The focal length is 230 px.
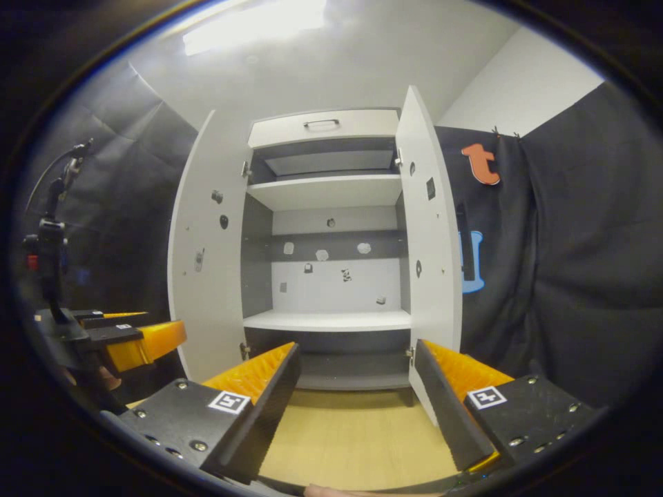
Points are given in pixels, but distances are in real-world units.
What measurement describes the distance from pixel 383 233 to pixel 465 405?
2.374 ft

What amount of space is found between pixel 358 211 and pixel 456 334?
592mm

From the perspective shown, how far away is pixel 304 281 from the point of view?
2.523ft

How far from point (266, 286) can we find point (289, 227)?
0.256 m

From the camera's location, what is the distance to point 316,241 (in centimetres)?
78.5

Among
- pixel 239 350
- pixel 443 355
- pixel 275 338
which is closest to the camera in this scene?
pixel 443 355

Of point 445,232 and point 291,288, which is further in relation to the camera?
point 291,288

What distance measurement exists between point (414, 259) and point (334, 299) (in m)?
0.369

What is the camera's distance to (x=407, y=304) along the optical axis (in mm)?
651

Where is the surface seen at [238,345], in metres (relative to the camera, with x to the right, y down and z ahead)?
(-0.246, 0.278, 0.485)

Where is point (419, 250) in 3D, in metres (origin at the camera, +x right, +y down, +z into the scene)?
(0.187, 0.004, 0.445)

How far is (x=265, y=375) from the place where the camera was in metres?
0.100

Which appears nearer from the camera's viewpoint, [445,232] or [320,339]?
[445,232]

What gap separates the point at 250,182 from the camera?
2.015ft

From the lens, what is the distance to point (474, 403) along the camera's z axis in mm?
57

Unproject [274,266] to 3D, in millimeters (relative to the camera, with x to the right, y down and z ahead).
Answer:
(-209, 75, 789)

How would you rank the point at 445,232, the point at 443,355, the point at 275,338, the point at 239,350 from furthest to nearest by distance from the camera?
1. the point at 275,338
2. the point at 239,350
3. the point at 445,232
4. the point at 443,355

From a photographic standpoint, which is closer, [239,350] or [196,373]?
[196,373]

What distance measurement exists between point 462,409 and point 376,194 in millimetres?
670

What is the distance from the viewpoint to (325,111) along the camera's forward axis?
1.873 feet

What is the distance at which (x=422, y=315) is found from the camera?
0.428m

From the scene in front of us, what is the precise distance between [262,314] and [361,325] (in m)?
0.330

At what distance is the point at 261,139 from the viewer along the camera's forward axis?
22.92 inches
